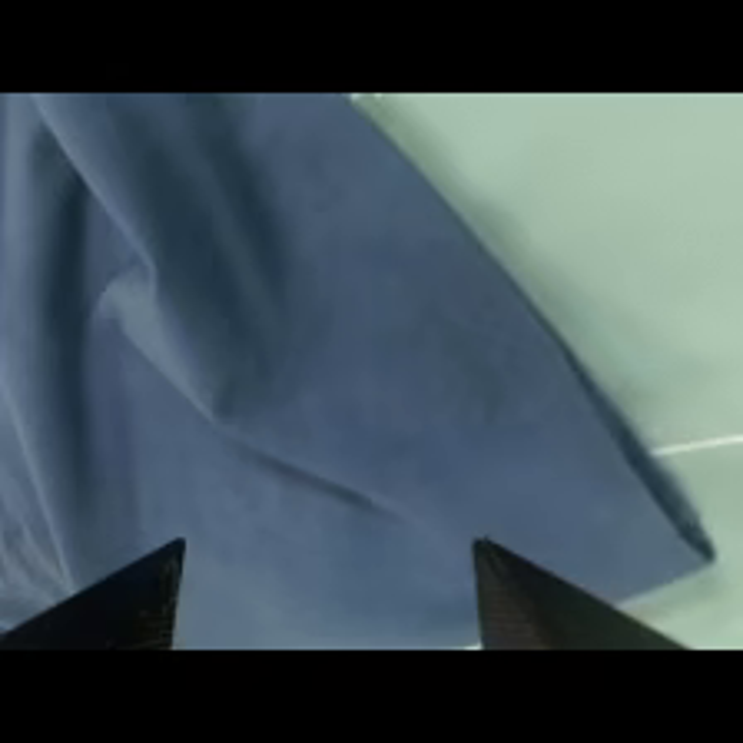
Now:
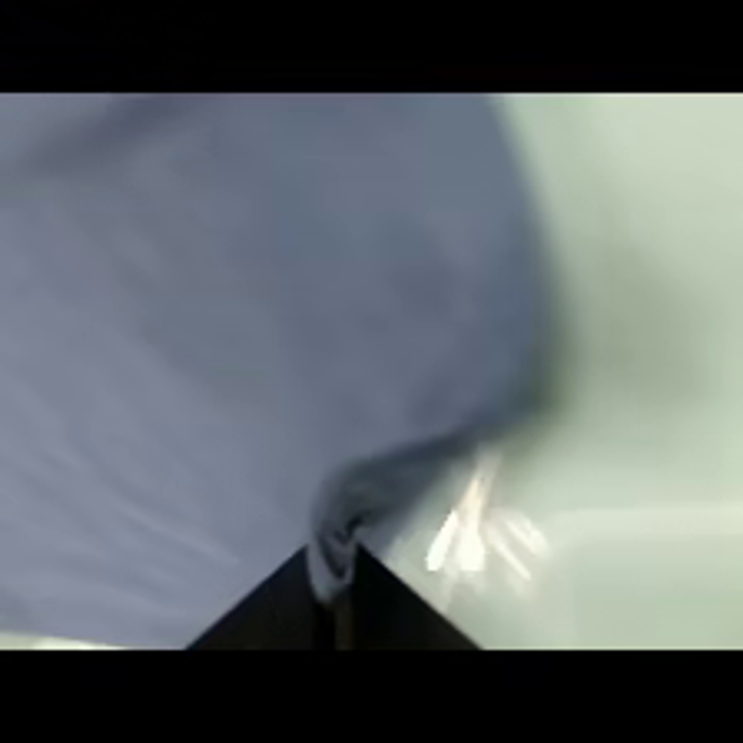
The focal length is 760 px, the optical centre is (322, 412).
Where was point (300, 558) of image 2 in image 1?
on the gripper
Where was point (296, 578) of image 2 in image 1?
on the gripper
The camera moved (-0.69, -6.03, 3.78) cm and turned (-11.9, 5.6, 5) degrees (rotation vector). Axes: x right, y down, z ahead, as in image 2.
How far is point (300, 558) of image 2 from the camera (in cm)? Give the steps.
Same point in image 1: it moves with the camera, so can't triangulate
Estimated depth ~ 17.8 cm
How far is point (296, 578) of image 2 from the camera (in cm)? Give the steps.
Same point in image 1: it moves with the camera, so can't triangulate
Estimated depth ~ 16.5 cm
